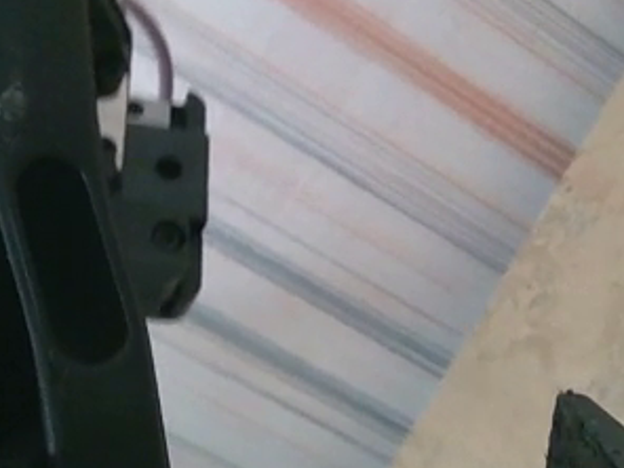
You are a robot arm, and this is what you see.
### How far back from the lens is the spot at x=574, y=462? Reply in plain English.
It's about 9.2 centimeters away.

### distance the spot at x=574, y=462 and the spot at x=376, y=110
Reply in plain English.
Around 67.4 centimeters, point to point.

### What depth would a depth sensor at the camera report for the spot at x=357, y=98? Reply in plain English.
The spot at x=357, y=98 sits about 74.5 centimeters away.

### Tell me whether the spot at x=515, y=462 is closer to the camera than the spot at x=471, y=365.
Yes

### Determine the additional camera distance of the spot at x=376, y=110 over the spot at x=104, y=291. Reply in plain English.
The gap is 67.5 centimeters.

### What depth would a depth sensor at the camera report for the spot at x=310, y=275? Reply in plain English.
Its depth is about 77.0 centimeters.

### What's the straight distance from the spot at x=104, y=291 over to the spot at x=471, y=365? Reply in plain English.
That's roughly 65.2 centimeters.

